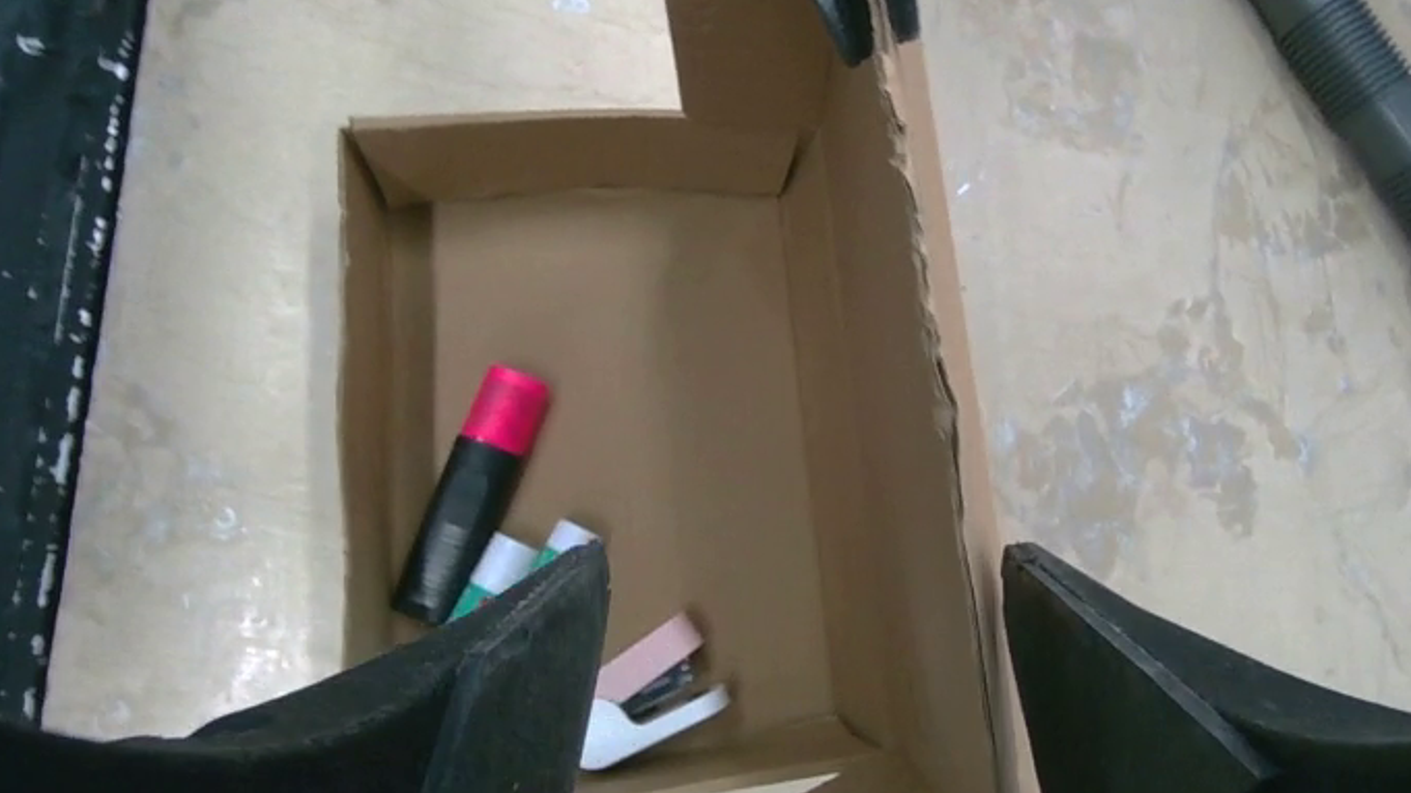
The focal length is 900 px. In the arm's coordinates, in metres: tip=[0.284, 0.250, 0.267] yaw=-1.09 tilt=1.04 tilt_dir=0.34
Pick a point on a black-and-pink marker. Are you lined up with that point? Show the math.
Black-and-pink marker: at (494, 446)
Going straight down, the gripper lands at: (676, 559)
Offset right in the image ≈ -0.076 m
Offset up in the image ≈ 0.045 m
Image right, in the arm's axes = (cos(yaw), sin(yaw)) = (cos(-1.09), sin(-1.09)) = (0.462, -0.887)
Image up, in the arm's axes = (-sin(yaw), cos(yaw)) = (0.887, 0.462)
Move = offset right * image right + offset up * image up = -0.076 * (0.462, -0.887) + 0.045 * (0.887, 0.462) = (0.005, 0.088) m
Target = tip + move = (0.284, 0.250) + (0.005, 0.088) = (0.289, 0.338) m
Distance to move = sqrt(0.005^2 + 0.088^2) = 0.088 m
Lined up (within 0.02 m)? 0.088 >= 0.02, so no
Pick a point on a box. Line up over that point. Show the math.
Box: at (664, 255)
Going straight down, the gripper lands at: (676, 559)
Offset right in the image ≈ -0.009 m
Offset up in the image ≈ 0.138 m
Image right, in the arm's axes = (cos(yaw), sin(yaw)) = (cos(-1.09), sin(-1.09)) = (0.462, -0.887)
Image up, in the arm's axes = (-sin(yaw), cos(yaw)) = (0.887, 0.462)
Move = offset right * image right + offset up * image up = -0.009 * (0.462, -0.887) + 0.138 * (0.887, 0.462) = (0.118, 0.072) m
Target = tip + move = (0.284, 0.250) + (0.118, 0.072) = (0.402, 0.322) m
Distance to move = sqrt(0.118^2 + 0.072^2) = 0.138 m
Lined up already (within 0.02 m)? 0.138 >= 0.02, so no
